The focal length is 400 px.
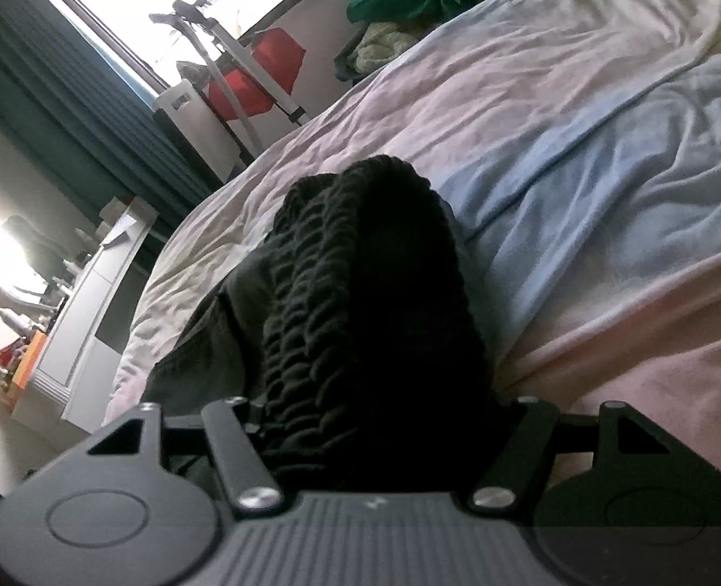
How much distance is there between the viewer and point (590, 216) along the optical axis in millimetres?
208

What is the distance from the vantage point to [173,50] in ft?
5.386

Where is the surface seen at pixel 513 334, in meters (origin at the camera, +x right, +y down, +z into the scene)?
(0.082, 0.023, 0.205)

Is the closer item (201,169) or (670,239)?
(670,239)

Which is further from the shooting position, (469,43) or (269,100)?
(269,100)

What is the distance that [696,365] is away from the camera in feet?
0.415

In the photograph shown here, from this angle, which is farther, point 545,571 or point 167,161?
point 167,161

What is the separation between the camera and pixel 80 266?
1.636 meters

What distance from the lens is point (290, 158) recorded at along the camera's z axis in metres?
0.616

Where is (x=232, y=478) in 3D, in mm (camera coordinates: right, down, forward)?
(-23, 33, 63)

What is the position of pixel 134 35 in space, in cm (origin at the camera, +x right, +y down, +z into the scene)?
(-121.1, -134.0, 154.2)

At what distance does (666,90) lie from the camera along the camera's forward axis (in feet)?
0.731

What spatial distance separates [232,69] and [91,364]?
116.0 cm

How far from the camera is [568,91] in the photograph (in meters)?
0.304

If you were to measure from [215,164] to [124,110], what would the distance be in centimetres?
101.9

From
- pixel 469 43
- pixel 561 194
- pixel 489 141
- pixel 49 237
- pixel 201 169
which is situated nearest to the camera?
pixel 561 194

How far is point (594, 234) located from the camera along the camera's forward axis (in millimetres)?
205

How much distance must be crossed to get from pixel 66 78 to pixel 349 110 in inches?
75.63

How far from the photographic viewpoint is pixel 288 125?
1346mm

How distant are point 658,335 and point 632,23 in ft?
1.298

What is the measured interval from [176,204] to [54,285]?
79.0 cm

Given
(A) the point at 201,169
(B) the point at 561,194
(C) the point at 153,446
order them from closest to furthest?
(C) the point at 153,446
(B) the point at 561,194
(A) the point at 201,169

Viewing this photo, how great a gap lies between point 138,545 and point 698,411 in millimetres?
186
